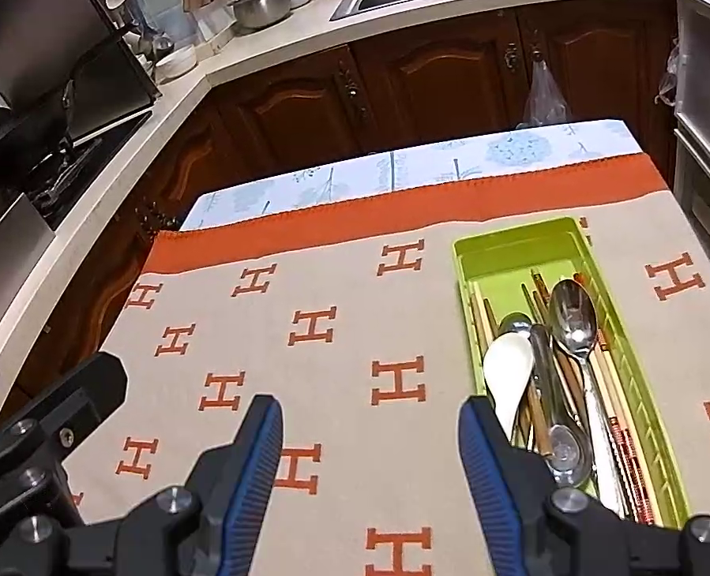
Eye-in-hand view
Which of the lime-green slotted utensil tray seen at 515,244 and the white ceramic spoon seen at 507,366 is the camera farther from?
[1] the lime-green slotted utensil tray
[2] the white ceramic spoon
1
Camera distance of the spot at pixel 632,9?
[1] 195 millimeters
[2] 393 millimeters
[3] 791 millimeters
3
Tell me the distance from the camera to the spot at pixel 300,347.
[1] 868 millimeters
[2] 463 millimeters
2
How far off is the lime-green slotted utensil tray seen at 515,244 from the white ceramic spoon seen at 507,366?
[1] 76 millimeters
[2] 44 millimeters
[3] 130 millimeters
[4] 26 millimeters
3
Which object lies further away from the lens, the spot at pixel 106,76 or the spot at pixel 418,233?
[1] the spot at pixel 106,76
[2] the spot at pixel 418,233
1
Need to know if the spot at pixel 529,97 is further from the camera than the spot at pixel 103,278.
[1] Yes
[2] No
1
